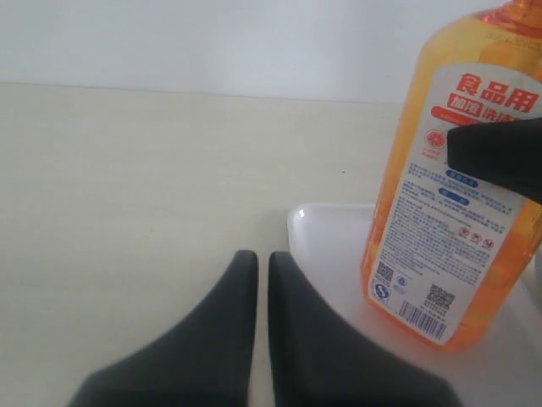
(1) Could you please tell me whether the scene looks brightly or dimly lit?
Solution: Fairly bright, with soft, even light.
(2) What's nearer the camera in this picture, the surface at column 118, row 57 or the surface at column 451, row 119? Use a full sentence.
Solution: Out of the surface at column 118, row 57 and the surface at column 451, row 119, closest to the camera is the surface at column 451, row 119.
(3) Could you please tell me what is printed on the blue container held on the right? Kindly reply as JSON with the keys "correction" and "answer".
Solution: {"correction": "The container on the right is orange, not blue.", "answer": "It has a label with Chinese text, a barcode and square codes."}
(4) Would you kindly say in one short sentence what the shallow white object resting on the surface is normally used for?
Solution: It looks like a tray, which is normally used for holding or carrying things.
(5) Of the labelled bottle at pixel column 457, row 213 and the surface at column 261, row 137, is the latter farther from the camera? True or false?
Solution: True.
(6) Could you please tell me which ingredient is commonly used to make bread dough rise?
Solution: Yeast.
